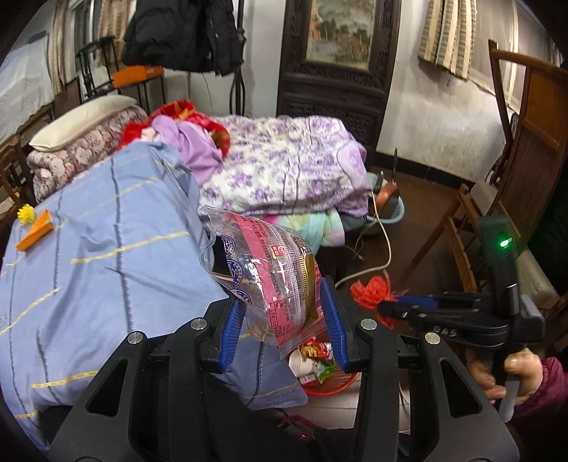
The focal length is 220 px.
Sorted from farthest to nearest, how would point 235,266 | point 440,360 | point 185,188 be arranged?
point 185,188, point 235,266, point 440,360

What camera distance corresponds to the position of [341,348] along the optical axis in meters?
0.070

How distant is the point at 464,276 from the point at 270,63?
1495 millimetres

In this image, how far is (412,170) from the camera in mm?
1427

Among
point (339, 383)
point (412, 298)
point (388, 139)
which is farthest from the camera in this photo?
point (388, 139)

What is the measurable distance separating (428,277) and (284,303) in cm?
99.4

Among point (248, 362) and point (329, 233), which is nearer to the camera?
point (248, 362)

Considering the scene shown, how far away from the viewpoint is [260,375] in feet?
0.874

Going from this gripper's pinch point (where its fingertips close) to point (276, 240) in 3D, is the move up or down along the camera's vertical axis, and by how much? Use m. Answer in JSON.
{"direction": "up", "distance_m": 0.028}

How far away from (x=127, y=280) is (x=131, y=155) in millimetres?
382

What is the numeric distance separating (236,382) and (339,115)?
1.219m

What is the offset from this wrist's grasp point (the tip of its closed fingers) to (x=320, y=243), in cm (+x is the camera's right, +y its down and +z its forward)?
(9.6, 0.8, 45.7)

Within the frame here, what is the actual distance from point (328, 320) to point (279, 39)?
4.934 feet

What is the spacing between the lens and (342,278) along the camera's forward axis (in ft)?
2.651

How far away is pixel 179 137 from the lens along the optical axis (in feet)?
2.030

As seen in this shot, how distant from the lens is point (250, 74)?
1179 mm

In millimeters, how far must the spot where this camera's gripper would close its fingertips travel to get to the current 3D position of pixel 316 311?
26

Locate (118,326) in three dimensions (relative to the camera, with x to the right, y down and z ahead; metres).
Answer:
(-0.176, 0.104, 0.164)

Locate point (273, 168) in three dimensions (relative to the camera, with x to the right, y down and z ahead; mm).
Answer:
(-30, -155, 568)

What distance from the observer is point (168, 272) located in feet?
0.726

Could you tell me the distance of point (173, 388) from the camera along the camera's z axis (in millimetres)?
44

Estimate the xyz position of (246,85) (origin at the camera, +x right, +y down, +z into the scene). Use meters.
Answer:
(-0.256, -0.955, 1.238)

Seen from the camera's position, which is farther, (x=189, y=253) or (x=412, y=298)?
(x=189, y=253)

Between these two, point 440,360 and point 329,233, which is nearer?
point 440,360

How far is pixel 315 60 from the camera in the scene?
2.926 ft

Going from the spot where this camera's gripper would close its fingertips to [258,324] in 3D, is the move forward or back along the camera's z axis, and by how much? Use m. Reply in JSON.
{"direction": "back", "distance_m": 0.030}

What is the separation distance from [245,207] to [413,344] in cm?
52.0
